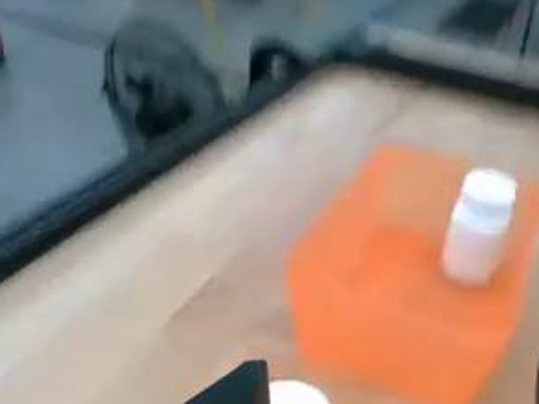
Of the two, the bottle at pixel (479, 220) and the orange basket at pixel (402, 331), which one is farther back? bottle
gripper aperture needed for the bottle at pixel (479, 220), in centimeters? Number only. 3.5
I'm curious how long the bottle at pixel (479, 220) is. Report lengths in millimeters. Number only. 81
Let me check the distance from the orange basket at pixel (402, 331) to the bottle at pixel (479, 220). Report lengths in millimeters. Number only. 112
